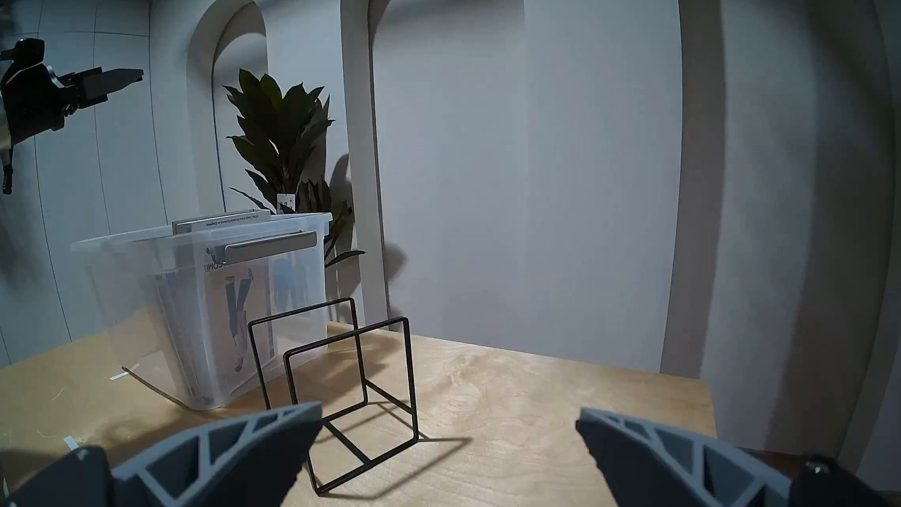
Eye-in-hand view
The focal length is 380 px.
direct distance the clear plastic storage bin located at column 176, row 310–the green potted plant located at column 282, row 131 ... 131.4cm
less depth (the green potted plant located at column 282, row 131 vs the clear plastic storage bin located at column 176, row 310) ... the clear plastic storage bin
